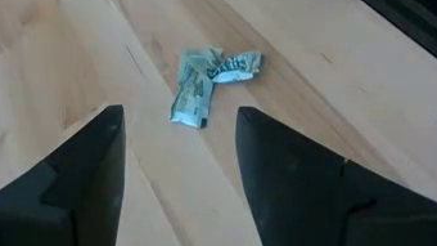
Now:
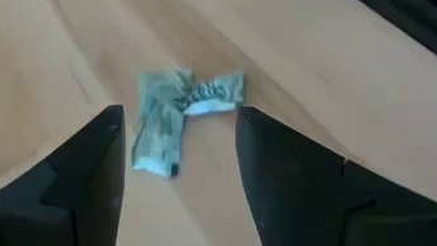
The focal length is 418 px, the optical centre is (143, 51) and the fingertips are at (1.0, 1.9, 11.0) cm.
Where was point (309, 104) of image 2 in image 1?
[311, 77]
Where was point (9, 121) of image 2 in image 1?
[76, 86]
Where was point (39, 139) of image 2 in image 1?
[98, 99]
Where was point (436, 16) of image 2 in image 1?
[422, 14]
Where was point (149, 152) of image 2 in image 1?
[184, 109]
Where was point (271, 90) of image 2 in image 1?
[283, 66]
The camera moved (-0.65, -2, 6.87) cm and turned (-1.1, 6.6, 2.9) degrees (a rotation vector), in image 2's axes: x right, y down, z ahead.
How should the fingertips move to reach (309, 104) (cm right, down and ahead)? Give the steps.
In image 1: (311, 77)
Lens distortion: small
Corrected for the turn = (311, 77) rotated by (1.1, -6.6, -2.9) degrees = (258, 61)
Shift in x = 258 - 309 = -51 px
Pixels from centre = 258 - 143 = 115 px
Depth = (focal length * move right - pixels from centre * move ahead) / shift = (418 * (-0.65) - 115 * 6.87) / (-51) = (-271.7 - 790.05) / (-51) = -1061.75 / (-51) = 20.8 cm
Right of the camera = (x - centre x) * depth / focal length = (309 - 143) * 20.8 / 418 = 8.3 cm
Down from the camera = (y - centre y) * depth / focal length = (104 - 51) * 20.8 / 418 = 2.6 cm
From the fingertips = (right, down, depth) - fingertips = (8.3, 2.6, 20.8) - (1.0, 1.9, 11.0) = (7.3, 0.7, 9.8) cm
Between the fingers? no
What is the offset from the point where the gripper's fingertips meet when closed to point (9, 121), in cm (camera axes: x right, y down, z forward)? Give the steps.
In image 1: (76, 86)
Lens distortion: small
Corrected for the turn = (76, 86) rotated by (1.1, -6.6, -2.9) degrees = (27, 83)
Shift in y = 83 - 121 = -38 px
Pixels from centre = 83 - 51 = 32 px
Depth = (focal length * move down - pixels from centre * move ahead) / shift = (418 * (-2) - 32 * 6.87) / (-38) = (-836 - 219.84) / (-38) = -1055.84 / (-38) = 27.8 cm
Right of the camera = (x - centre x) * depth / focal length = (9 - 143) * 27.8 / 418 = -8.9 cm
Down from the camera = (y - centre y) * depth / focal length = (121 - 51) * 27.8 / 418 = 4.7 cm
From the fingertips = (right, down, depth) - fingertips = (-8.9, 4.7, 27.8) - (1.0, 1.9, 11.0) = (-9.9, 2.8, 16.8) cm
Between the fingers? no
